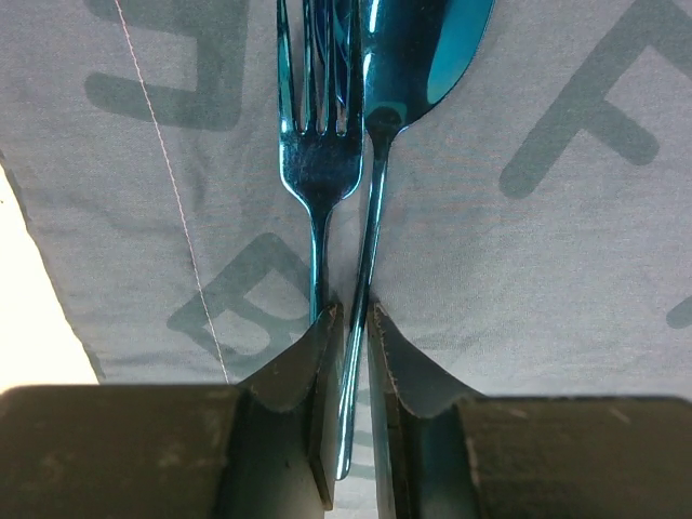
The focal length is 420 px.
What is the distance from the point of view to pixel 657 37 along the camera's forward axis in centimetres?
10.2

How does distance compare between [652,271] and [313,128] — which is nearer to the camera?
[313,128]

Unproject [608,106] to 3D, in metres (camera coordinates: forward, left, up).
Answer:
(0.111, -0.068, 0.041)

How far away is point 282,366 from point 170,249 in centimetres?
6.7

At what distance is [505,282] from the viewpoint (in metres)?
0.138

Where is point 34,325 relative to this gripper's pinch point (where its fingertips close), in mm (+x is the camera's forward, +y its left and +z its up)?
(4, 117, -5)

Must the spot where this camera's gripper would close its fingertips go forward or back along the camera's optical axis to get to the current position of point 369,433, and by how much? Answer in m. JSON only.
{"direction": "forward", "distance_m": 0.030}

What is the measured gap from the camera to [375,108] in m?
0.110

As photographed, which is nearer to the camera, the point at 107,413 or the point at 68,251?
the point at 107,413

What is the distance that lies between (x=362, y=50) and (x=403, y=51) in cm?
1.0

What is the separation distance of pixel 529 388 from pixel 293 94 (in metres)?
0.136

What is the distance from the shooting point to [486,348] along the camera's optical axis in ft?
0.501

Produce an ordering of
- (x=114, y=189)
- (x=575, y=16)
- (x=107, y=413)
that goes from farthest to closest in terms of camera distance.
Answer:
1. (x=114, y=189)
2. (x=575, y=16)
3. (x=107, y=413)

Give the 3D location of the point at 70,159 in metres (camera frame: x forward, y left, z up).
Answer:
(0.121, 0.081, 0.029)

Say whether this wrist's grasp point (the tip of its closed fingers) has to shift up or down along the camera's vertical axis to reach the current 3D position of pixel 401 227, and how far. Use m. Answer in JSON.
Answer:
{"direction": "up", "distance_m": 0.029}

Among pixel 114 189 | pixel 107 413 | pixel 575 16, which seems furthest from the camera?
pixel 114 189

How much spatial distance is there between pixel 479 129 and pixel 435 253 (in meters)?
0.040

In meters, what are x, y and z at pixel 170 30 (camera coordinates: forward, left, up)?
(0.104, 0.045, 0.057)

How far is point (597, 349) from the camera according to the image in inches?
5.95

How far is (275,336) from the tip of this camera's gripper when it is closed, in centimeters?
3.0

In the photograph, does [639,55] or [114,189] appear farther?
[114,189]

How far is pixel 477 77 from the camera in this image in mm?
108

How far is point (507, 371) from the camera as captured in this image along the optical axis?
0.520 feet

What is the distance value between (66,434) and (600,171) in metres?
0.133

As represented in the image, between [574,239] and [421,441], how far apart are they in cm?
10.8

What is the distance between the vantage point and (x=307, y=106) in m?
0.110

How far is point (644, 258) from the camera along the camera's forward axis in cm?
13.2
